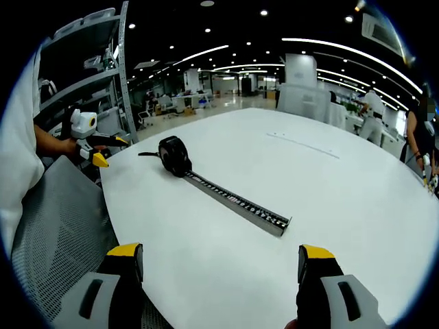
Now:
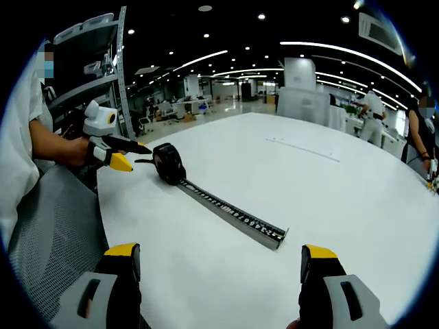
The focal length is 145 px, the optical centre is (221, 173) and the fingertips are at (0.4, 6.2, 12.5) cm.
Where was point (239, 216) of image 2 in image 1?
[245, 205]
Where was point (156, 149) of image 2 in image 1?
[162, 142]
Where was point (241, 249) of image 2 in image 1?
[246, 238]
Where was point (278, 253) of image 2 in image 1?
[281, 240]
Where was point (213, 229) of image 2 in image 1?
[221, 218]
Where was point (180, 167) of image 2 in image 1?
[186, 160]
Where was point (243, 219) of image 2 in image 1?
[249, 208]
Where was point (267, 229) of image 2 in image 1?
[271, 217]
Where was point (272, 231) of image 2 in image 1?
[277, 219]
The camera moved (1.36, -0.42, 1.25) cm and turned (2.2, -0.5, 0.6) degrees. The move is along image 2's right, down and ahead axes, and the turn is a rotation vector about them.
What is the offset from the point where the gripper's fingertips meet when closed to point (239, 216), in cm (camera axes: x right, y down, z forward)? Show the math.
Same point in image 1: (245, 205)
Lens distortion: small
Without the rotation = (245, 205) rotated by (-2.2, 0.5, -0.6) degrees = (247, 211)
Disparity in x = 247 - 239 = 8 px, too small to triangulate
Depth: about 21.4 cm
Right of the camera = (x - centre x) * depth / focal length = (239 - 221) * 21.4 / 145 = 2.7 cm
Down from the camera = (y - centre y) * depth / focal length = (216 - 173) * 21.4 / 145 = 6.3 cm
From the fingertips = (right, down, depth) - fingertips = (2.7, 6.3, 21.4) - (0.4, 6.2, 12.5) = (2.3, 0.1, 8.9) cm
Between the fingers? no
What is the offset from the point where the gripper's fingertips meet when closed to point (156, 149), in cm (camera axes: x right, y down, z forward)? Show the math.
Same point in image 1: (162, 142)
Lens distortion: small
Without the rotation = (162, 142) rotated by (-2.2, 0.5, -0.6) degrees = (164, 148)
Disparity in x = 164 - 156 = 8 px, too small to triangulate
Depth: about 30.1 cm
Right of the camera: about -14.8 cm
Down from the camera: about -5.5 cm
From the fingertips = (right, down, depth) - fingertips = (-14.8, -5.5, 30.1) - (0.4, 6.2, 12.5) = (-15.2, -11.7, 17.6) cm
Between the fingers? no
